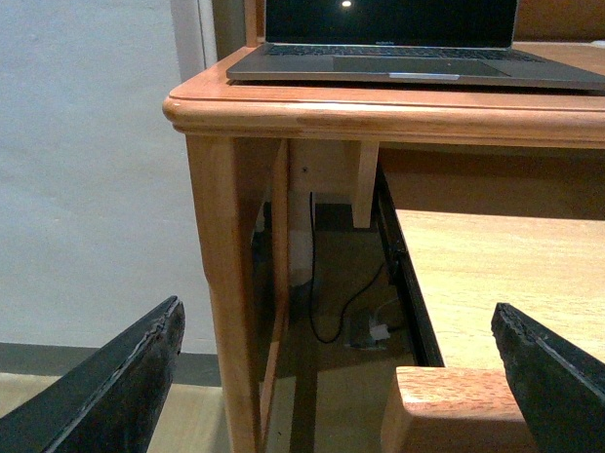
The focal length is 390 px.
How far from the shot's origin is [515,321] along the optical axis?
0.302ft

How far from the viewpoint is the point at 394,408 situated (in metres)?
0.150

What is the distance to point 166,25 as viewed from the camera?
0.531m

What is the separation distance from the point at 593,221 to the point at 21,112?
2.451 feet

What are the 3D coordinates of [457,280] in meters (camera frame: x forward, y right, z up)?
(0.235, 0.094, -0.033)

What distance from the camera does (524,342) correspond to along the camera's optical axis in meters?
0.088

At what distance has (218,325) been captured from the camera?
0.407 m

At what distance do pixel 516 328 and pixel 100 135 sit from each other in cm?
65.9

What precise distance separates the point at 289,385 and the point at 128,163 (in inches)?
23.74

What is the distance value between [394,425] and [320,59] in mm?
323

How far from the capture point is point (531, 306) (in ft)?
0.710

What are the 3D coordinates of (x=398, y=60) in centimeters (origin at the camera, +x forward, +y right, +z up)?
(36.6, 9.0, 15.6)

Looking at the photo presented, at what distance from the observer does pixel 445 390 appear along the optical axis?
0.463 ft

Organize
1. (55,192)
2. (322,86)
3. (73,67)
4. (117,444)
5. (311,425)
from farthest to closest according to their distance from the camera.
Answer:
(311,425) → (55,192) → (73,67) → (322,86) → (117,444)

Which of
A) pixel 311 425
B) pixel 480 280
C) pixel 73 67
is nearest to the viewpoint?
pixel 480 280

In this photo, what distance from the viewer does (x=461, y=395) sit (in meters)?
0.139

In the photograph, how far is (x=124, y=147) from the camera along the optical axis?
2.029 feet

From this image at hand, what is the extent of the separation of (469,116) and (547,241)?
0.106 m

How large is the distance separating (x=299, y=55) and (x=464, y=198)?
21.9cm

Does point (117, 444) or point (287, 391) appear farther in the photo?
point (287, 391)

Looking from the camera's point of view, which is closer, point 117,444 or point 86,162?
point 117,444

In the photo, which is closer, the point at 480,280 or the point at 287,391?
the point at 480,280

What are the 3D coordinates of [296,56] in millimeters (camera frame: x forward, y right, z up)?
(391, -6, 171)
